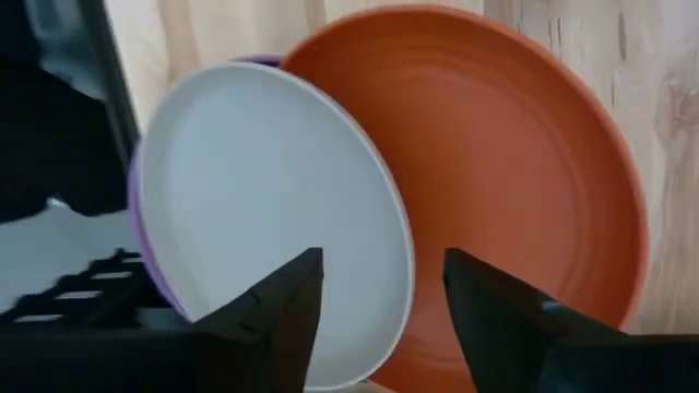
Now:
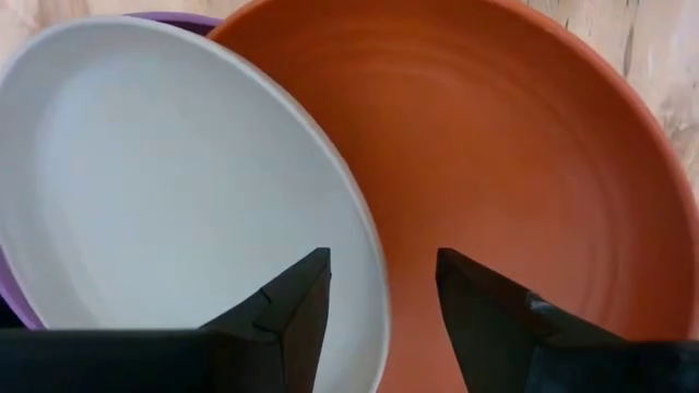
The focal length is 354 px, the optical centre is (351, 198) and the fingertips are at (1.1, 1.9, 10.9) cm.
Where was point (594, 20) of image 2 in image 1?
[584, 13]
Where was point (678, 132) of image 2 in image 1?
[689, 98]
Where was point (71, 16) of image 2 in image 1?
[188, 70]
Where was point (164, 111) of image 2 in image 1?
[251, 125]
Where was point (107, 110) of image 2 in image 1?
[215, 129]
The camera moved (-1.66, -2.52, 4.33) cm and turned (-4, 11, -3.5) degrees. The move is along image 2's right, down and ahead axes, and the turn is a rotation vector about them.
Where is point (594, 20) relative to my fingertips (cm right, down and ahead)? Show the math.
In image 1: (584, 13)
Lens distortion: small
With the camera's turn undone = (584, 13) rotated by (4, -11, 3.5) degrees = (513, 13)
Disparity in x = 513 - 594 = -81 px
Pixels from centre = 513 - 351 = 162 px
Depth = (focal length · move right - pixels from centre · move ahead) / disparity = (354 · (-1.66) - 162 · 4.33) / (-81) = (-587.64 - 701.46) / (-81) = -1289.1 / (-81) = 15.9 cm
Right of the camera ≈ 11.1 cm
Down from the camera ≈ -8.1 cm
Offset = (right, down, depth) - fingertips = (11.1, -8.1, 15.9) - (1.1, 1.9, 10.9) = (10.0, -10.0, 5.0) cm
Is that point where the fingertips would close? no
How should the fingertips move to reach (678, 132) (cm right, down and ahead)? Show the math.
In image 1: (689, 98)
Lens distortion: small
With the camera's turn undone = (689, 98) rotated by (4, -11, 3.5) degrees = (588, 104)
Disparity in x = 588 - 678 = -90 px
Pixels from centre = 588 - 351 = 237 px
Depth = (focal length · move right - pixels from centre · move ahead) / disparity = (354 · (-1.66) - 237 · 4.33) / (-90) = (-587.64 - 1026.21) / (-90) = -1613.85 / (-90) = 17.9 cm
Right of the camera ≈ 16.8 cm
Down from the camera ≈ -3.4 cm
Offset = (right, down, depth) - fingertips = (16.8, -3.4, 17.9) - (1.1, 1.9, 10.9) = (15.7, -5.3, 7.0) cm
Is that point where the fingertips would close? no
